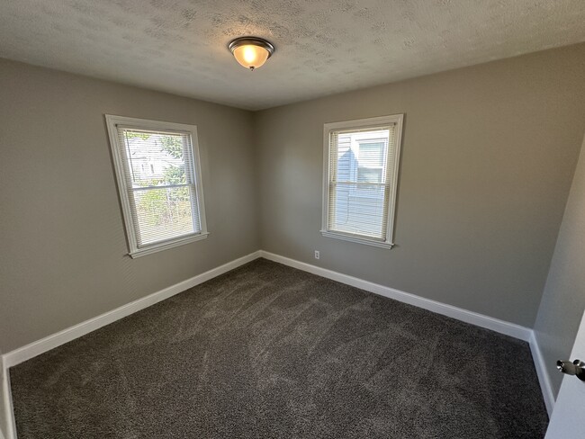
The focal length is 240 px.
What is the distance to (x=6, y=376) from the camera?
185 centimetres

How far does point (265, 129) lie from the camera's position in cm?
368

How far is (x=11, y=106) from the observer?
1.85 metres

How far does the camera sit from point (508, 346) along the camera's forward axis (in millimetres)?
2137

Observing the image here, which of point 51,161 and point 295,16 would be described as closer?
point 295,16

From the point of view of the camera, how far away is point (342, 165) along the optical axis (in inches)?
120

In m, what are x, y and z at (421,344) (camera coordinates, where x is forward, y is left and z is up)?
(2.18, -1.18, -1.15)

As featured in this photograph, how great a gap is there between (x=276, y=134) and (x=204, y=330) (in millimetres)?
2735

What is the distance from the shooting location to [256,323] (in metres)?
2.51

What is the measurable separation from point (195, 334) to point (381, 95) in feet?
10.3

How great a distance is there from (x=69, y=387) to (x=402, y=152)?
3.55 m

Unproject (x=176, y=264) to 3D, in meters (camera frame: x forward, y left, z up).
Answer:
(3.10, 1.50, -0.58)

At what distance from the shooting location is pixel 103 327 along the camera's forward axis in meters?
2.47

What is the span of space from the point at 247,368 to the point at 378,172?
2387mm

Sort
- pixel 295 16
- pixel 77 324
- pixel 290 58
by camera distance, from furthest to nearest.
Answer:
pixel 77 324 > pixel 290 58 > pixel 295 16

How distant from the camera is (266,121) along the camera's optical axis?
3.64 m

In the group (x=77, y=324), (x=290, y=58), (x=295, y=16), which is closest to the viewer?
(x=295, y=16)

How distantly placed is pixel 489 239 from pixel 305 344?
6.44ft

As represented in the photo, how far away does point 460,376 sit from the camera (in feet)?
6.07

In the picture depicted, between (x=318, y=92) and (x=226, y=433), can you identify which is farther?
(x=318, y=92)

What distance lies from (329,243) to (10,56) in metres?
3.42

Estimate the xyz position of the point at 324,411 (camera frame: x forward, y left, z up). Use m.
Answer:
(1.60, -0.21, -1.29)
